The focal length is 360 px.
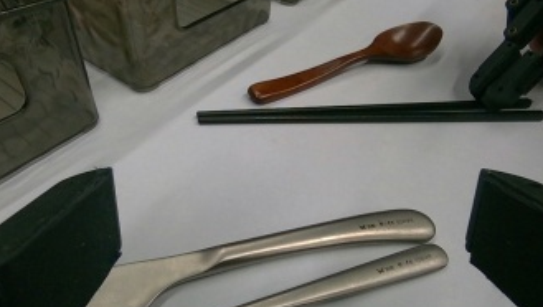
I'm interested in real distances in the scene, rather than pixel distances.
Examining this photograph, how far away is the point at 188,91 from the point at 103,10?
0.07m

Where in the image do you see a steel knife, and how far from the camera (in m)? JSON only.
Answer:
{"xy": [307, 238], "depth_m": 0.170}

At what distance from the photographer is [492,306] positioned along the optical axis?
161 millimetres

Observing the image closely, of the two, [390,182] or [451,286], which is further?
[390,182]

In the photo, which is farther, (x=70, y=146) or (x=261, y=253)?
(x=70, y=146)

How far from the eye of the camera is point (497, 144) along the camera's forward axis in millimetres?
238

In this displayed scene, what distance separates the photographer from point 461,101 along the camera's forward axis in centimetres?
25.9

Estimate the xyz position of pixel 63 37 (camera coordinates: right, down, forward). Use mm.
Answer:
(-101, -57, 171)

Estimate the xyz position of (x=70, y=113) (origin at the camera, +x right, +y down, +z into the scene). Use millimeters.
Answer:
(-111, -22, 193)

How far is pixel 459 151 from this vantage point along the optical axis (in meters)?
0.23

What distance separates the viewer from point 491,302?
0.16 metres

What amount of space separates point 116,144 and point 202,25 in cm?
10.5

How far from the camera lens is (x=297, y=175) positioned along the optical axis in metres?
0.20

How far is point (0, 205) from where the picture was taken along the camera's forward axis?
0.17 metres

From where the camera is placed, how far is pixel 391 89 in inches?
10.55

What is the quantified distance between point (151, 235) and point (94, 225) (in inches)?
3.82

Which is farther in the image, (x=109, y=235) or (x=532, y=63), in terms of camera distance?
(x=532, y=63)

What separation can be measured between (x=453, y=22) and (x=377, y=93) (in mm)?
162
